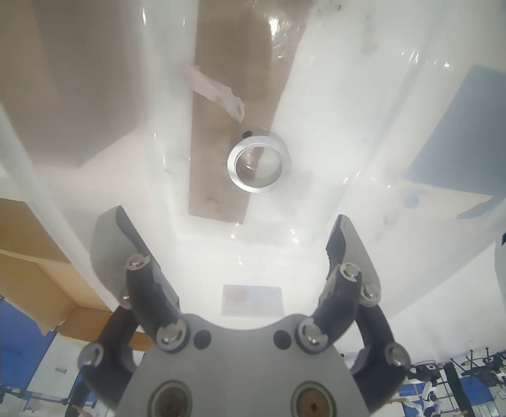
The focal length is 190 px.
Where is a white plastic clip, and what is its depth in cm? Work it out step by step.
Position in the image: (214, 92)
Edge pixels: (181, 67), (244, 112)
Size in pixels = sqrt((244 - 181)^2 + (112 - 67)^2) = 77 px
True size: about 5.4 cm
Depth = focal length * true size / size in pixels = 190 * 5.4 / 77 = 13.3 cm
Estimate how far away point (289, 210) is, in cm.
20.3
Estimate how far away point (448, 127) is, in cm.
13.9
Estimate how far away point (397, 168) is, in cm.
16.4
